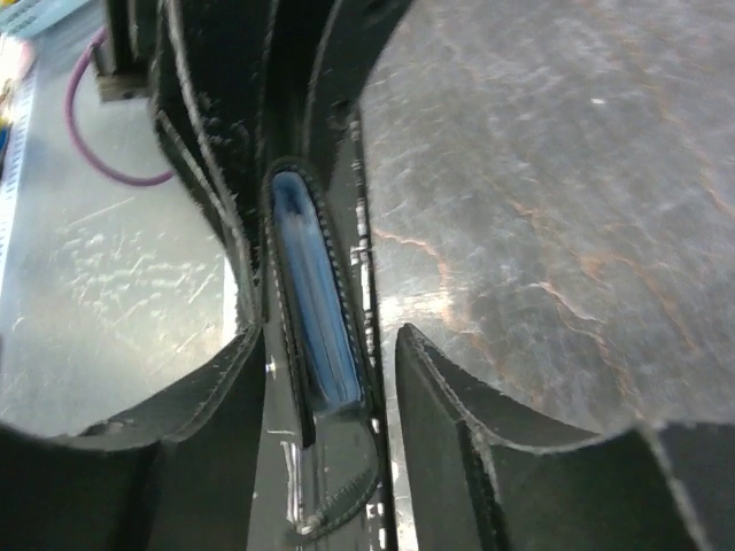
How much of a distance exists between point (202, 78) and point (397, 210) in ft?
0.836

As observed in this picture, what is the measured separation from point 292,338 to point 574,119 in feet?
0.895

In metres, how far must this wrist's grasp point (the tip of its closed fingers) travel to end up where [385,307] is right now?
0.197

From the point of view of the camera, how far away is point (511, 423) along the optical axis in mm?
78

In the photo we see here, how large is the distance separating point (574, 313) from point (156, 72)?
0.821 ft

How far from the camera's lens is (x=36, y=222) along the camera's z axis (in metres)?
0.560

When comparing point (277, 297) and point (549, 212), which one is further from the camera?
point (549, 212)

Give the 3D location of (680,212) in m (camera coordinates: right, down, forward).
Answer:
(0.172, -0.034, 0.284)

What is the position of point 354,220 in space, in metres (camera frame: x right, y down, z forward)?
(-0.010, -0.041, 0.373)

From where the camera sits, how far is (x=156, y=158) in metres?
0.492

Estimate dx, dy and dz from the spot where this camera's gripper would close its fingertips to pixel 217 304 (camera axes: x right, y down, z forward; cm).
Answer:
(-11.4, 0.7, 25.6)

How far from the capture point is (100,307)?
470mm

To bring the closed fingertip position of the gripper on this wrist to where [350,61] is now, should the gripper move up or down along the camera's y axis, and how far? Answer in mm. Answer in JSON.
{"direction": "up", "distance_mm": 72}

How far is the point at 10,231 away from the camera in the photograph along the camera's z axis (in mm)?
580

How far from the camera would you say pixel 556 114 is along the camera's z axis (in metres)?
0.330

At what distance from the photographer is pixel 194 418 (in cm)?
7.8

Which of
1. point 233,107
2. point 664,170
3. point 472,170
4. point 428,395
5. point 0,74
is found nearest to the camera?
point 428,395

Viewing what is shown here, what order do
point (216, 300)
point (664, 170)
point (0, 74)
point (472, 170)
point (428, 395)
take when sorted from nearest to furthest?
point (428, 395), point (664, 170), point (472, 170), point (216, 300), point (0, 74)

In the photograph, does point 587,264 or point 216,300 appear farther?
point 216,300

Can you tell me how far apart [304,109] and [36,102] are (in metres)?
0.684

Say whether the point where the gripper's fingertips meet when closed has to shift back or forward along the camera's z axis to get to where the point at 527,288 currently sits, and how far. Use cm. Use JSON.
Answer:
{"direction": "forward", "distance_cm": 15.8}

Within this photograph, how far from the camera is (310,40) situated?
0.118 metres

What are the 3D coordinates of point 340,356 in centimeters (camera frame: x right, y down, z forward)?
(-0.7, 2.1, 13.0)

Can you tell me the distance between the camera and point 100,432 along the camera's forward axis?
0.070 meters

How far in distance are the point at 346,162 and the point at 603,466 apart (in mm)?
366

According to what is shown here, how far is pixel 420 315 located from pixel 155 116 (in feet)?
0.707

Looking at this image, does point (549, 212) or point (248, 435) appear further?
point (549, 212)
